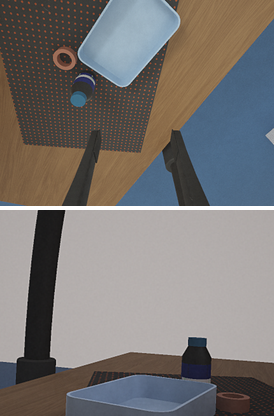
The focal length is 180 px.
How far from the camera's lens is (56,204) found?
0.763 m

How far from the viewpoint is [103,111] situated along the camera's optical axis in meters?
0.508

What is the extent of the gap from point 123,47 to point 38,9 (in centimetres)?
18.5

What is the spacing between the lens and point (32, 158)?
60.1 centimetres

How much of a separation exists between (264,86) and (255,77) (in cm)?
12.2

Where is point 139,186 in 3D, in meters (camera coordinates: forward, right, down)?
(1.931, 0.026, 0.900)

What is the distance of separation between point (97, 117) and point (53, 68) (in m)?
0.176

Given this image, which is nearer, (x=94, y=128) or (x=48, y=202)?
(x=94, y=128)

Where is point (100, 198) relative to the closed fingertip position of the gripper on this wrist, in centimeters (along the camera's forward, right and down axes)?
(62.8, -15.3, 37.9)

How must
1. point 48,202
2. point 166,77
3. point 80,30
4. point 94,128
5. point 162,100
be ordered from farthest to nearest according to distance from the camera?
point 48,202
point 94,128
point 162,100
point 166,77
point 80,30

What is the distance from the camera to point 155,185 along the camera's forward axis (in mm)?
1929

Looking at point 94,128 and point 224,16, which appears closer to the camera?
point 224,16

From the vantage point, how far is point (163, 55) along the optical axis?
42.6cm

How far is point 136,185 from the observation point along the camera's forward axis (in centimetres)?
191.2

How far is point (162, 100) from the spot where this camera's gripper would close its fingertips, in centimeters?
37.9

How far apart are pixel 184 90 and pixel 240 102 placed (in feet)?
3.657

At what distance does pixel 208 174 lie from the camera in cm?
186.6

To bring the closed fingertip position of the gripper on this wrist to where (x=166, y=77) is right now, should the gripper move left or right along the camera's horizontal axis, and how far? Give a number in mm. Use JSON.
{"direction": "right", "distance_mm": 75}

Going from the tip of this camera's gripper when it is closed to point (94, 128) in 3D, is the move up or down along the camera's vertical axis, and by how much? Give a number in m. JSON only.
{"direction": "down", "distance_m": 0.054}

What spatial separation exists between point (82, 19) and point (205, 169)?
1856 millimetres

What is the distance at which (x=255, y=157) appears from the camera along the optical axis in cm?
175.5

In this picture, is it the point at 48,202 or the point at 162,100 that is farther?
the point at 48,202

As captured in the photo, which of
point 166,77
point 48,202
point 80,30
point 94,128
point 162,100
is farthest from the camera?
point 48,202

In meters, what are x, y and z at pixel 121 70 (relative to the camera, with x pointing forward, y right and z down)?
(0.438, -0.038, -0.080)

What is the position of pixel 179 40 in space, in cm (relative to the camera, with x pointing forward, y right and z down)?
(40.9, 9.8, -14.3)

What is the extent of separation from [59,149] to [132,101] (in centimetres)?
29.9

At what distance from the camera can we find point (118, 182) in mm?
696
